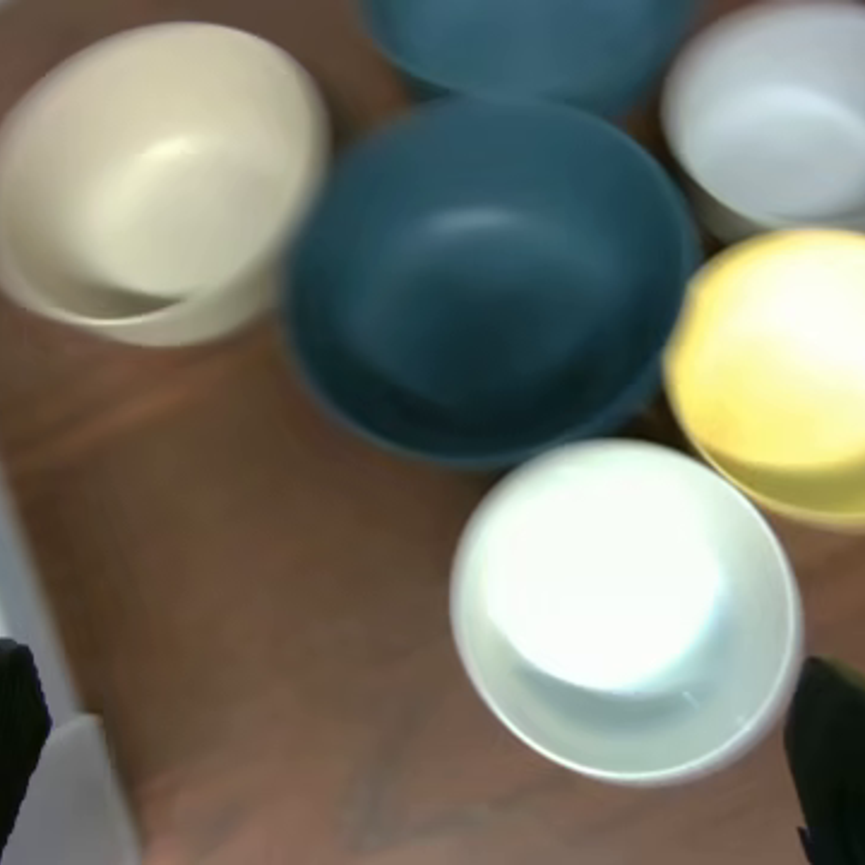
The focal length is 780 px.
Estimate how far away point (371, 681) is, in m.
0.33
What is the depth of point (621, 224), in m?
0.35
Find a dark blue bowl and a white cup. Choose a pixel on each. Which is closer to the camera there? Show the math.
Dark blue bowl: pixel (573, 51), depth ~ 41.7 cm
White cup: pixel (820, 106), depth ~ 37.9 cm
Compare the depths: 37.9 < 41.7
Closer to the camera: white cup
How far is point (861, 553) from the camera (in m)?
0.31
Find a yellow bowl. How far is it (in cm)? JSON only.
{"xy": [839, 383], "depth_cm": 33.6}
